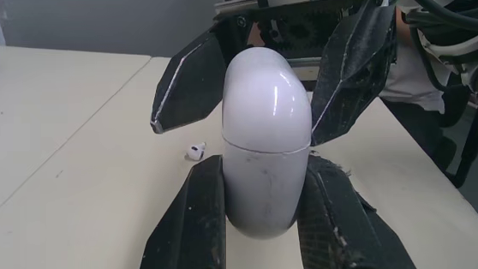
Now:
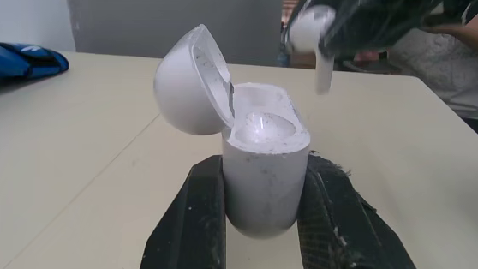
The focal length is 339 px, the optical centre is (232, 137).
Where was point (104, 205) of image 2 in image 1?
[27, 225]
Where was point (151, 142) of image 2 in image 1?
[84, 148]
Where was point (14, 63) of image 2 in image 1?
out of view
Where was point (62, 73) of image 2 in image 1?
out of view
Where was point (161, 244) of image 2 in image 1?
on the gripper
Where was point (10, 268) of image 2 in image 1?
out of view
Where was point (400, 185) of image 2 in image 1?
hidden
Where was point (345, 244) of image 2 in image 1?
on the gripper
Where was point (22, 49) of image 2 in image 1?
out of view
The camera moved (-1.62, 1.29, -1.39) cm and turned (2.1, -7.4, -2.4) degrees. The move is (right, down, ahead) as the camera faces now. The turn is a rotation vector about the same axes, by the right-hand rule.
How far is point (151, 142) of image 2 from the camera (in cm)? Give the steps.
In image 1: (84, 148)
Lens distortion: small
Corrected for the turn = (84, 148) rotated by (-2.1, 7.4, 2.4) degrees = (133, 155)
Parallax in x = 133 − 151 = -18 px
Pixels from centre = 133 − 232 = -99 px
Depth = (focal length × move right − pixels from centre × move ahead) ÷ parallax = (339 × (-1.62) − (-99) × (-1.39)) ÷ (-18) = (-549.18 − 137.61) ÷ (-18) = -686.79 ÷ (-18) = 38.2 cm
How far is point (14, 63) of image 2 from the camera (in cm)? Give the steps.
In image 1: out of view, so can't triangulate
Depth ≈ 53.4 cm
